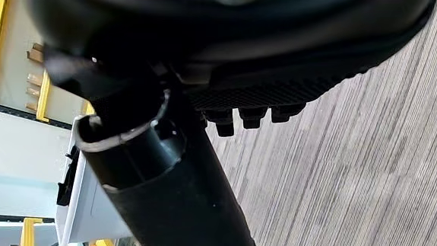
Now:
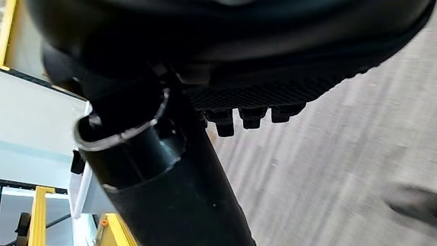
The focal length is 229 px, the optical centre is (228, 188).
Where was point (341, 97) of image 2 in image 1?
[294, 122]
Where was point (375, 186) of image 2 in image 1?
[326, 198]
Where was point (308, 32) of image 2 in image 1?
on the gripper
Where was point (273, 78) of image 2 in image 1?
on the gripper
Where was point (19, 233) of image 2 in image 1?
out of view
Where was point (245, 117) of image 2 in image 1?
on the gripper
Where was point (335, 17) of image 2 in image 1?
on the gripper
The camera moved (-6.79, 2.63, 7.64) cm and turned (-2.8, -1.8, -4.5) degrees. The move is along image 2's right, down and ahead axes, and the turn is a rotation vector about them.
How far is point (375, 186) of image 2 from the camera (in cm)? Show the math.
Same point in image 1: (326, 198)
Lens distortion: small
Without the rotation = (326, 198) rotated by (2.8, 1.8, 4.5) degrees = (334, 195)
Shift in x = 334 - 375 = -41 px
Pixels from centre = 334 - 228 = 106 px
Depth = (focal length · move right - pixels from centre · move ahead) / shift = (229 · (-6.79) - 106 · 7.64) / (-41) = (-1554.91 - 809.84) / (-41) = -2364.75 / (-41) = 57.7 cm
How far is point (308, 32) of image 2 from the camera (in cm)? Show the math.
Same point in image 1: it moves with the camera, so can't triangulate
Depth by eye ≈ 5.1 cm
